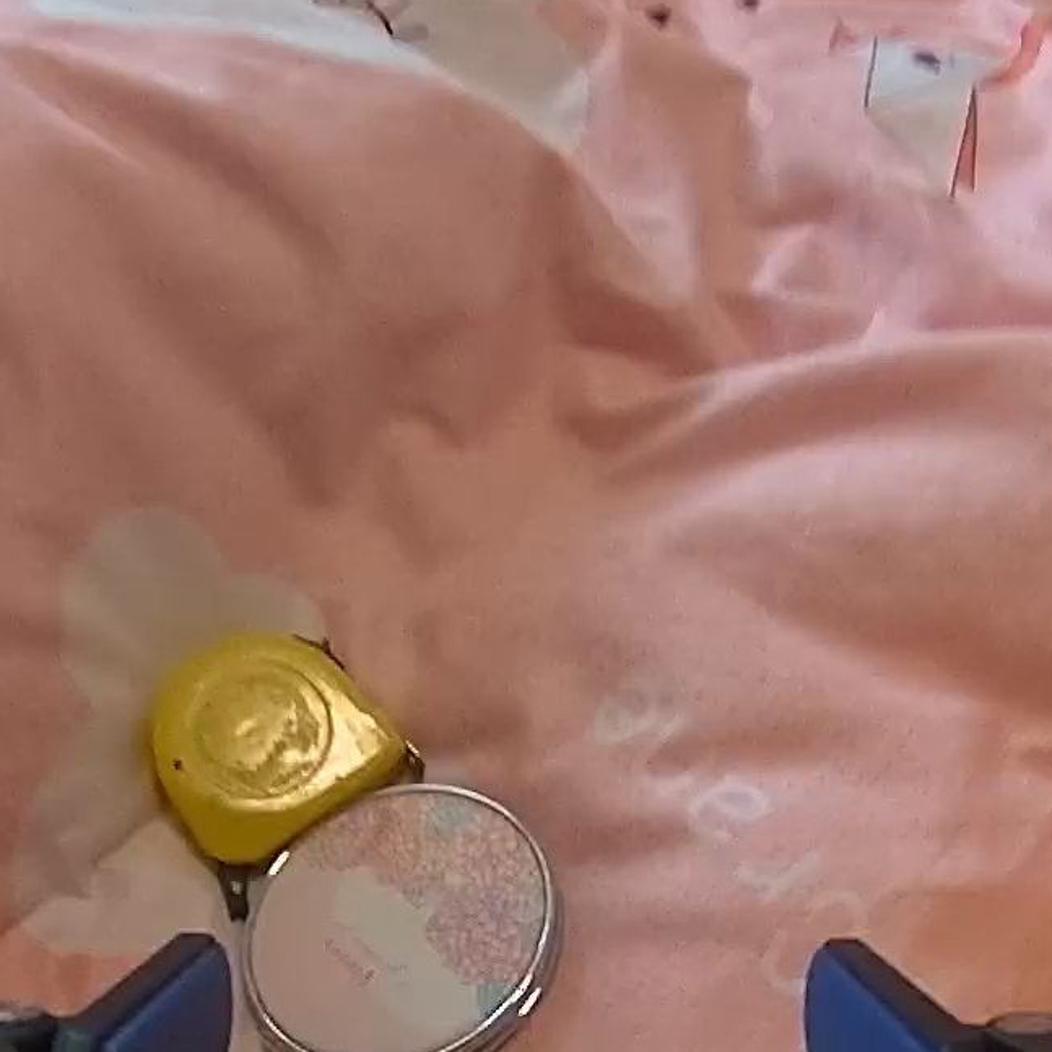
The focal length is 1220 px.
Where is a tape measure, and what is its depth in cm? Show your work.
Pixel: (272, 743)
Opposite edges: (161, 799), (356, 684)
Apparent size = sqrt((356 - 161)**2 + (799 - 684)**2) = 226 px
Real size ~ 5.5 cm
Distance = focal length * real size / apparent size = 1220 * 5.5 / 226 = 29.7 cm
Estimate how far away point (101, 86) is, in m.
0.288
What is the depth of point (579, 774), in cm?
27.4
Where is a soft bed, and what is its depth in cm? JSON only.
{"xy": [870, 356], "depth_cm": 29.8}
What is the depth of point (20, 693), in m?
0.253
